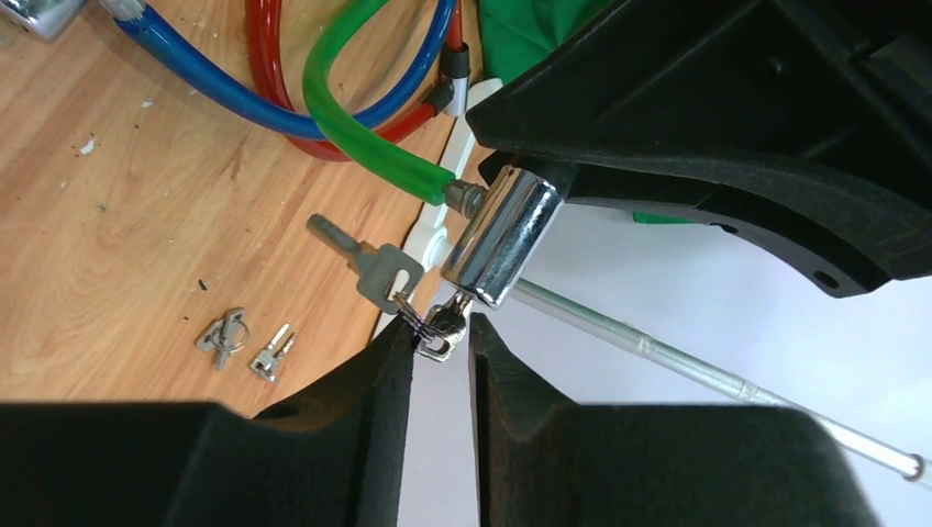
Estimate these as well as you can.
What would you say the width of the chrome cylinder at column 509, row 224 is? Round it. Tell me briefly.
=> Maybe 0.02 m.
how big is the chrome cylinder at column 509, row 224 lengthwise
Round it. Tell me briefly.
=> I'd say 0.04 m.
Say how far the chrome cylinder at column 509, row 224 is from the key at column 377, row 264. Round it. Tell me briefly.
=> It comes to 0.04 m.
